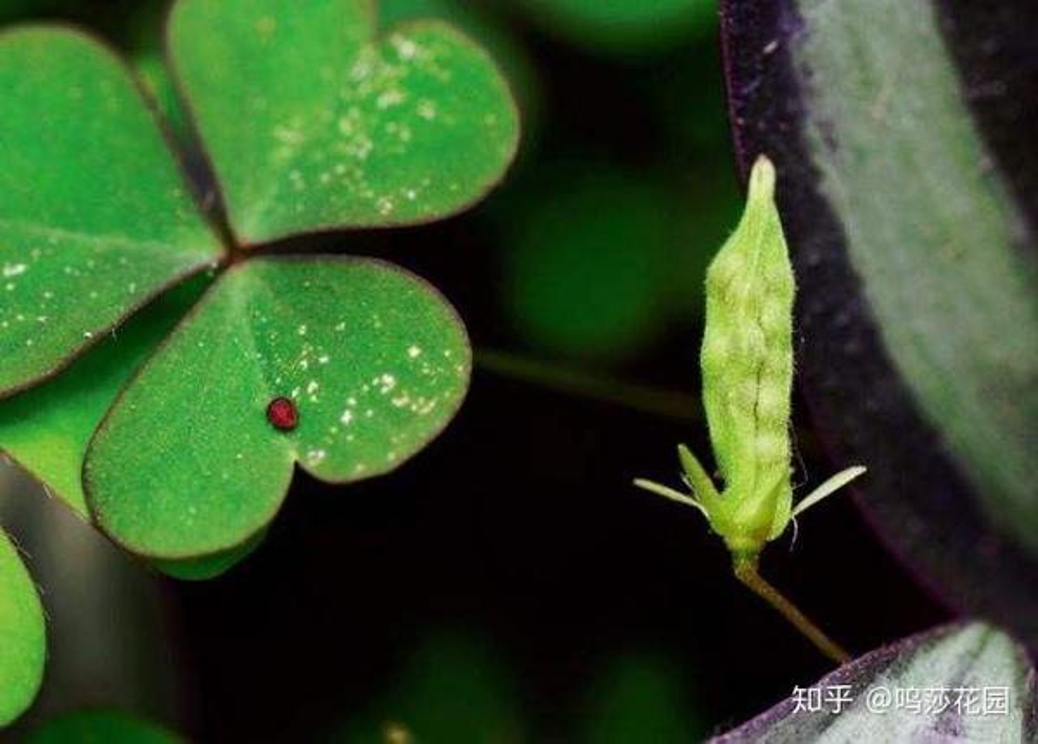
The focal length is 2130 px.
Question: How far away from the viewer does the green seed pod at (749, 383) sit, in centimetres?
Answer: 6.9 centimetres

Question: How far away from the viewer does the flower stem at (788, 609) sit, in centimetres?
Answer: 7.4 centimetres

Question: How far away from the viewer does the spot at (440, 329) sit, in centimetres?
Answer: 7.4 centimetres

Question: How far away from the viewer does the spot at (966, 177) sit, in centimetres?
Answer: 7.6 centimetres

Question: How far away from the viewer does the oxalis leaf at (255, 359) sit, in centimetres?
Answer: 7.6 centimetres

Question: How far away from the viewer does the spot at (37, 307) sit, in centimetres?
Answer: 7.6 centimetres

